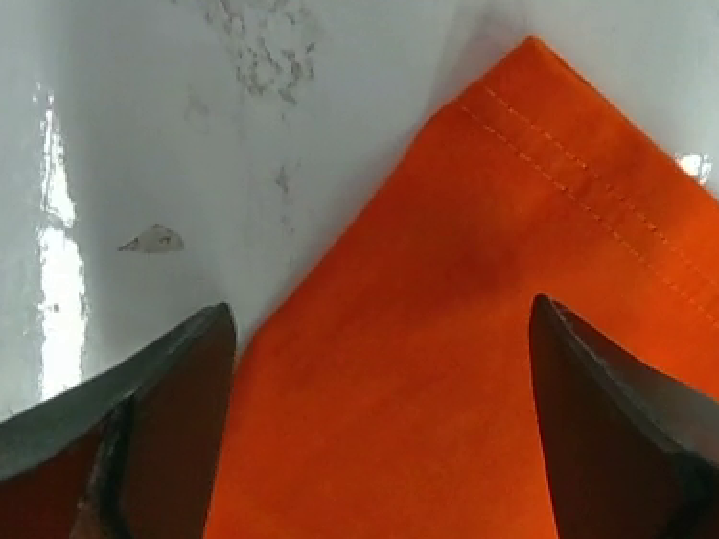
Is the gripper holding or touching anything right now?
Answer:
It doesn't look like it's gripping anything, though I can't tell whether the fingertips are touching the cloth below.
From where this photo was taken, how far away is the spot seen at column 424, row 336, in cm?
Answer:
about 16.4 centimetres
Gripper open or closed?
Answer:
It's open, with a wide gap between the two fingers.
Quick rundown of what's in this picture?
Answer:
A wrist camera view of two dark gripper fingers over a piece of stitched fabric, orange in color, lying on a shiny, scuffed whitish surface.
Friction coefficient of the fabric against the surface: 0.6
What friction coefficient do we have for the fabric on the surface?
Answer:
The friction coefficient is given as 0.6.
